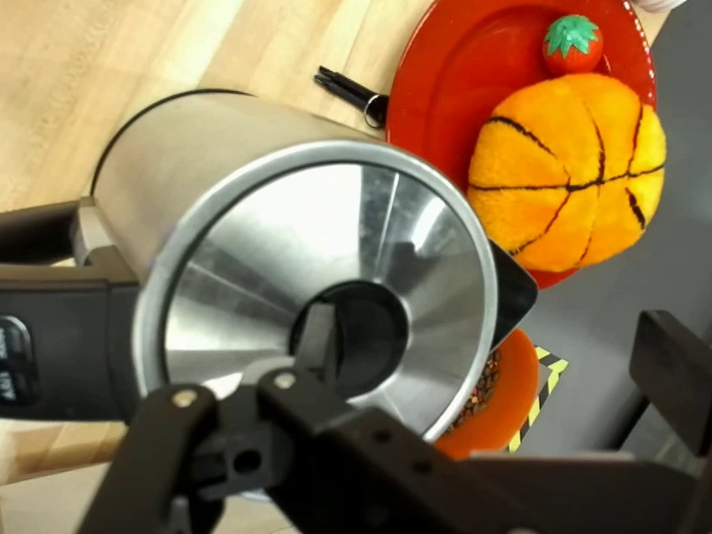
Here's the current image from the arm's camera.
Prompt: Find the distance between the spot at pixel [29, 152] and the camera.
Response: 31.8 centimetres

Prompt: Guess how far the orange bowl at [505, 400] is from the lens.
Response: 45.4 centimetres

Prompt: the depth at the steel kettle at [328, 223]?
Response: 15.7 centimetres

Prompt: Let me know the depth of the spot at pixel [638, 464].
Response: 9.3 centimetres

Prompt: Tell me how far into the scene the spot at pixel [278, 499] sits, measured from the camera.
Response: 11.8 centimetres

